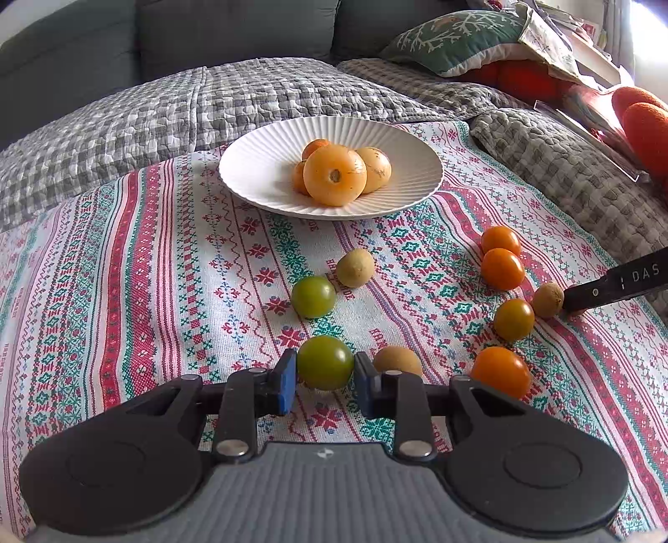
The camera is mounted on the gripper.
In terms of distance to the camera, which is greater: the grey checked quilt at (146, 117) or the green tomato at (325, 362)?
the grey checked quilt
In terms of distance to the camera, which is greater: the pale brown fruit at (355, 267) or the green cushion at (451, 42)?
the green cushion
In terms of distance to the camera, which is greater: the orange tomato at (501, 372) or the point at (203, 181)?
the point at (203, 181)
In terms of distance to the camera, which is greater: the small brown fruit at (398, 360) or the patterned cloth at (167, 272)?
the patterned cloth
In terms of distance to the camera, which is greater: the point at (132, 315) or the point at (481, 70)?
the point at (481, 70)
